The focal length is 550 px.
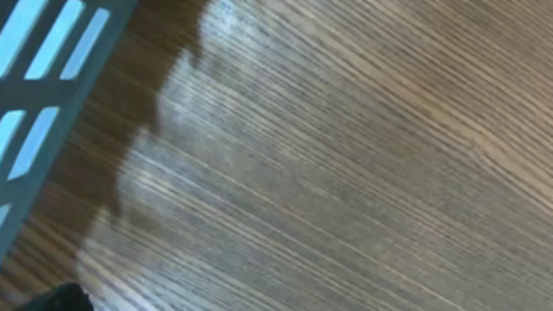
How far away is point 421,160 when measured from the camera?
0.766 feet

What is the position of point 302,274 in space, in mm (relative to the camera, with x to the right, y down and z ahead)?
(12, 51, 246)

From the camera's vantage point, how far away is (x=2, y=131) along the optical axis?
0.207 m

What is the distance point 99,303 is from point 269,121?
0.108 m

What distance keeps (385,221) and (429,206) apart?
0.067 feet

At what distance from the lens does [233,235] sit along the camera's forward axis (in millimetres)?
250

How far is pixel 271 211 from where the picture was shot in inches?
9.71

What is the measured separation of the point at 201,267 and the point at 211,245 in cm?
1.1

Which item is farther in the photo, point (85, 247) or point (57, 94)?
point (85, 247)

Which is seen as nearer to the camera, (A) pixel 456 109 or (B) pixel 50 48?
(B) pixel 50 48

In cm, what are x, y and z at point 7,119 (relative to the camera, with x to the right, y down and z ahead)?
(-8.8, -1.3, 20.5)

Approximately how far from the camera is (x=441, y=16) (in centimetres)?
22.8

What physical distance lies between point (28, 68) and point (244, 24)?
85 millimetres

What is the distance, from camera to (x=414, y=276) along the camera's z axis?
0.237m

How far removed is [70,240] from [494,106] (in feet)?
0.633

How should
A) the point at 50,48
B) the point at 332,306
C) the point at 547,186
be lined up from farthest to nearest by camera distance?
the point at 332,306 > the point at 547,186 > the point at 50,48

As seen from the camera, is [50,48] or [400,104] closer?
[50,48]

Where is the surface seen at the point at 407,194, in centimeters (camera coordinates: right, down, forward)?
(5.7, 1.7, 23.6)

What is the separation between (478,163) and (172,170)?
0.133 m

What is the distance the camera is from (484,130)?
228 mm

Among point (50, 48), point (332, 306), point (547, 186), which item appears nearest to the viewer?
point (50, 48)

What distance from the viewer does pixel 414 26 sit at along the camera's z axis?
0.230 m

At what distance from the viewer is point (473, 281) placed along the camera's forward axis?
23.3 cm
